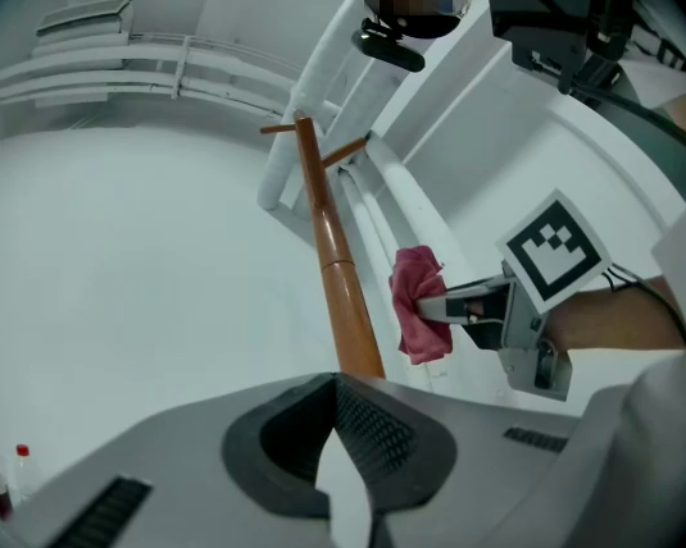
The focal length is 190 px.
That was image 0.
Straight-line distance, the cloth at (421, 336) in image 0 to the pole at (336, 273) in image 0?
~129 mm.
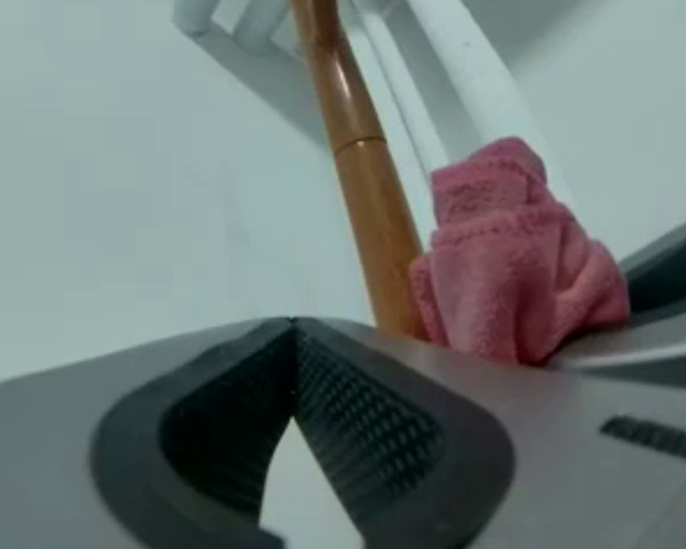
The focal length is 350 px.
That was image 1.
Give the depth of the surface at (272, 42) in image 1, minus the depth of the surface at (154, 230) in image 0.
374 mm.
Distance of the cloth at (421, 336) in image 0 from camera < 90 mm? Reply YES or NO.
NO.
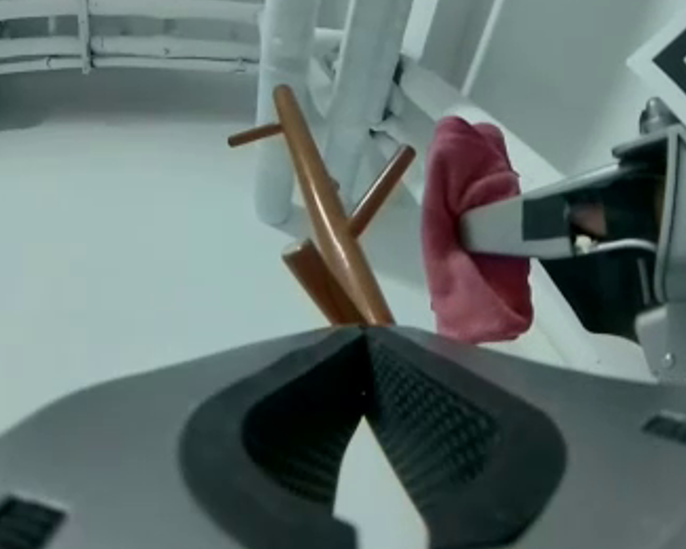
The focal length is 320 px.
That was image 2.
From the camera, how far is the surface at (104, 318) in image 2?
~651 mm.
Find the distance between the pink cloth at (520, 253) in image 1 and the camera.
~95 mm.
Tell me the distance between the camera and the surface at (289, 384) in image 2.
~83 mm.
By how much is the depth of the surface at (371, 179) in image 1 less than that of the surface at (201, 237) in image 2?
646 mm.
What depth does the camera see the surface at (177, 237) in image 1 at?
~589 mm.
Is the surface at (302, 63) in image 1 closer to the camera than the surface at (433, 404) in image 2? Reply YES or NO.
NO.
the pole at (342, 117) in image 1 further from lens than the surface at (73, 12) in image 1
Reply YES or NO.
NO.
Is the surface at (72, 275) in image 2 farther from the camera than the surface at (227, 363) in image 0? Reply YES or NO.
YES.
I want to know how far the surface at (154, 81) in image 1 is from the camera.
~604 mm.
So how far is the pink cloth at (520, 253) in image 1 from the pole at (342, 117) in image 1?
~128 mm.
